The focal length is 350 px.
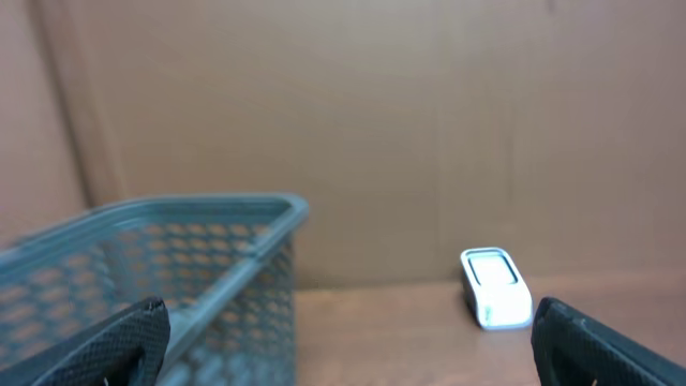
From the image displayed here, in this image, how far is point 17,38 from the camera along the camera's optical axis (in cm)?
63.4

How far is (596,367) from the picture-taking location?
64 millimetres

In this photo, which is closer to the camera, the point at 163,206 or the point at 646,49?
the point at 163,206

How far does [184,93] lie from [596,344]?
28.19 inches

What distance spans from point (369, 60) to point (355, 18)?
0.073m

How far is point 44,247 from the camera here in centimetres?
39.9

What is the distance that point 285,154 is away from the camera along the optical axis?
26.69 inches

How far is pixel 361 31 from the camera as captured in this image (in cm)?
60.5

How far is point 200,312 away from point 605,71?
746 mm

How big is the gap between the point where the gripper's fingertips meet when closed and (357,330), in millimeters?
543

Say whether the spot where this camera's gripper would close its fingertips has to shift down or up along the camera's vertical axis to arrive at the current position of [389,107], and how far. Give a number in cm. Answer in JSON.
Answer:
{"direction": "up", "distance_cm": 19.3}

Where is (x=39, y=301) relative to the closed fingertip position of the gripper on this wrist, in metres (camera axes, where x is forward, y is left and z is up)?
(0.297, 0.346, -0.089)

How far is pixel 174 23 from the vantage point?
61.6 centimetres

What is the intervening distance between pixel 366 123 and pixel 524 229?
1.289 feet

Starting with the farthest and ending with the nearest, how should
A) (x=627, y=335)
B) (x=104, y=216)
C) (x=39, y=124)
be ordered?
(x=39, y=124), (x=627, y=335), (x=104, y=216)

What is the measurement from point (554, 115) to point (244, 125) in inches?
22.90

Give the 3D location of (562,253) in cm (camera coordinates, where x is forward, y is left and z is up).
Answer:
(72.7, -45.9, -12.5)

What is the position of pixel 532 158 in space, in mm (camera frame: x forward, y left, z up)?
(666, -361, 69)

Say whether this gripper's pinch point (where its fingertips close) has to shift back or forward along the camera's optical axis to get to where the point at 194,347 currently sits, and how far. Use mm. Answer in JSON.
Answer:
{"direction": "forward", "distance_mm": 130}

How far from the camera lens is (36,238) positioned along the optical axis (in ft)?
1.298

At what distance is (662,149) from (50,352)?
2.948ft

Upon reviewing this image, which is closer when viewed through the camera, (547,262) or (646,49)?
(646,49)

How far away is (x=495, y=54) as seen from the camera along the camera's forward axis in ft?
2.005

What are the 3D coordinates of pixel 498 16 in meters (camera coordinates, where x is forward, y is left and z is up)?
(0.593, -0.266, 0.305)

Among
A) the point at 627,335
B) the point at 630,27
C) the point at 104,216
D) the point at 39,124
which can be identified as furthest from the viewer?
the point at 39,124

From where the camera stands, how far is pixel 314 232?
0.725m

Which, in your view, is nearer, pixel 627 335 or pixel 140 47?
pixel 627 335
